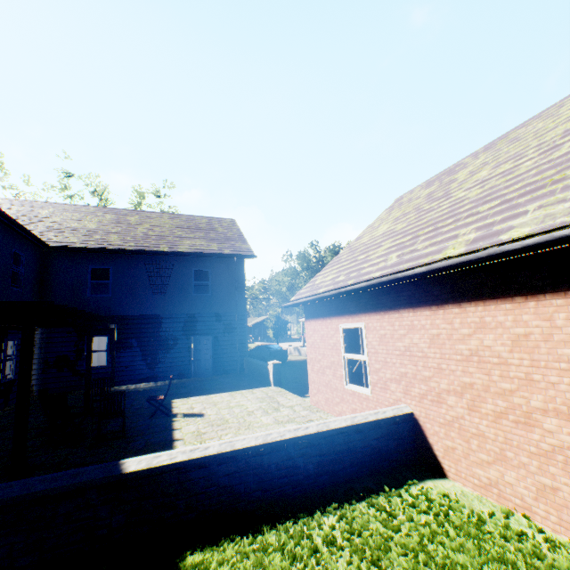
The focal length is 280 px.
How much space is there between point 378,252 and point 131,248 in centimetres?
1337

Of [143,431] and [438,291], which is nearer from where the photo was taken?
[438,291]

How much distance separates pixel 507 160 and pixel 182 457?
27.3 feet

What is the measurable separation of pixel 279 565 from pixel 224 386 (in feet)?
33.4

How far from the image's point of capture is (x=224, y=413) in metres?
8.40

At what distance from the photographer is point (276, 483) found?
412 cm

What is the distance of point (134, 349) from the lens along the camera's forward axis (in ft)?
48.2

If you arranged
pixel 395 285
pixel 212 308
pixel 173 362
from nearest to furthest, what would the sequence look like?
pixel 395 285 < pixel 173 362 < pixel 212 308

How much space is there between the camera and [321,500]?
13.1 ft

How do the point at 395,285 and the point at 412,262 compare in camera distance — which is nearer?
the point at 412,262

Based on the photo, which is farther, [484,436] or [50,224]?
[50,224]

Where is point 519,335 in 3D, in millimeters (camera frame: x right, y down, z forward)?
(2980, 639, 3619)

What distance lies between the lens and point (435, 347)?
4754 mm

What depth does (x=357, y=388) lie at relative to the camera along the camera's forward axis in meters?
6.75

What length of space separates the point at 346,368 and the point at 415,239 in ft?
11.6

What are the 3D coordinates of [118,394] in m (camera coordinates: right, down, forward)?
(-3.97, 2.61, 6.77)

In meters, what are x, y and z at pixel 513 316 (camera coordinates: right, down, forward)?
(2.95, 0.41, 3.69)

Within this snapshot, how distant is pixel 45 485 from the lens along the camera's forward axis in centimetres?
320

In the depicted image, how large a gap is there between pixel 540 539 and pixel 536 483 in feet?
1.82

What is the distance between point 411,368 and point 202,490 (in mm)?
3896

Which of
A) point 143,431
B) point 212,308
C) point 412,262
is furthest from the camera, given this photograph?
point 212,308

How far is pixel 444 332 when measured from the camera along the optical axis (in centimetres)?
460

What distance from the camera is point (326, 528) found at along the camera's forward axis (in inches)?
132
